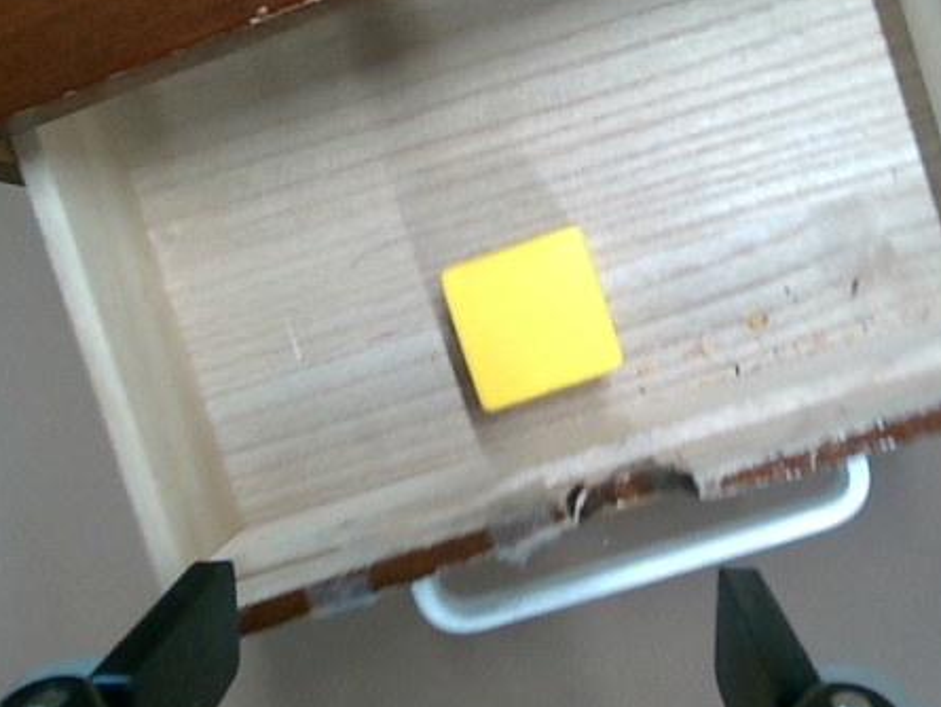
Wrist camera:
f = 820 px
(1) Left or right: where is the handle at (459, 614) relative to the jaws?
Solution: left
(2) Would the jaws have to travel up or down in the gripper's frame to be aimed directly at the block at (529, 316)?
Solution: up
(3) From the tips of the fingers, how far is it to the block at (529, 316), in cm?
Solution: 11.6 cm
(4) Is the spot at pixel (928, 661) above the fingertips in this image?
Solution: no
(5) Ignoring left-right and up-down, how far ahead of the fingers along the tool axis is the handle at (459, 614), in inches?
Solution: 4.8 in
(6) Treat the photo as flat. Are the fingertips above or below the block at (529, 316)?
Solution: below
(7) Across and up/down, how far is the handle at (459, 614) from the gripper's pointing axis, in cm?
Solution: left by 1.6 cm, down by 7.1 cm
